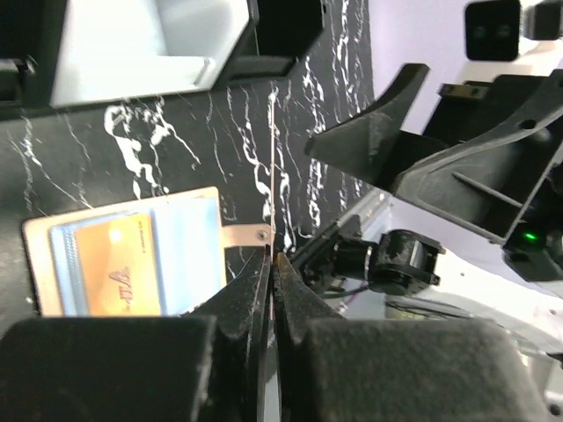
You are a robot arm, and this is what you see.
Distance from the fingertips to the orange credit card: fourteen centimetres.
